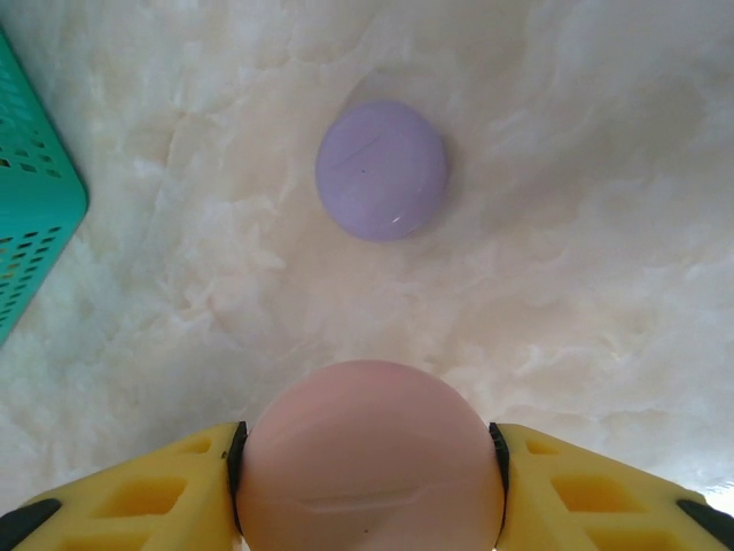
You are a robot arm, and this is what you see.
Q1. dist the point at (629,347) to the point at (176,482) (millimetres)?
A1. 134 millimetres.

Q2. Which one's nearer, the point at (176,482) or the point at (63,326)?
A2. The point at (176,482).

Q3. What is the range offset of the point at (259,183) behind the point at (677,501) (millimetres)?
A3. 144 millimetres.

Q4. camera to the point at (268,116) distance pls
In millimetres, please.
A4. 198 millimetres.

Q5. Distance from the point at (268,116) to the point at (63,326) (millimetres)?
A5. 227 millimetres.

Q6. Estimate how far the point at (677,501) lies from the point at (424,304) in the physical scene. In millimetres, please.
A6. 116 millimetres.

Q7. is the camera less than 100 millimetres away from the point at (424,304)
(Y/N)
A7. N.

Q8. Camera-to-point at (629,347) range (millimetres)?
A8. 142 millimetres.

